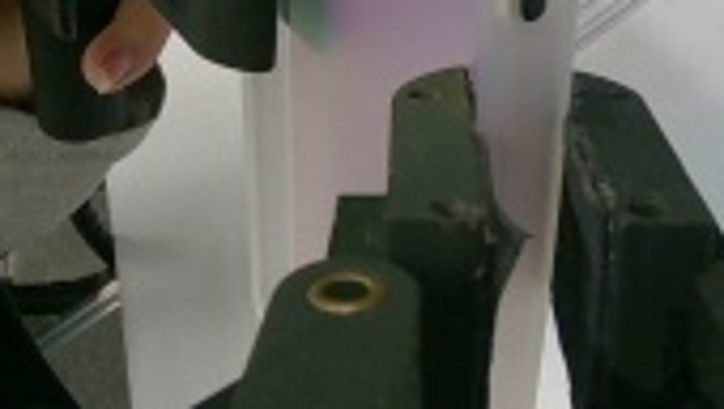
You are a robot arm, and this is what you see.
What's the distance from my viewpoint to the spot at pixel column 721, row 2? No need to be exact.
313 millimetres
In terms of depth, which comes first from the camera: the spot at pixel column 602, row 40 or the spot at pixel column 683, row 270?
The spot at pixel column 683, row 270
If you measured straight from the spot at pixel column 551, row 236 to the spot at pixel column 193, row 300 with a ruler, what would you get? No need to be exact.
300 millimetres
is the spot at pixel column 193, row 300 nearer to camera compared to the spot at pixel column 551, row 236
Nope
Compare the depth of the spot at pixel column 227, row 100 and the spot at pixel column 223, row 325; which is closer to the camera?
The spot at pixel column 223, row 325
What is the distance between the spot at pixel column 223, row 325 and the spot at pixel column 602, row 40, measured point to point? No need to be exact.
177 millimetres
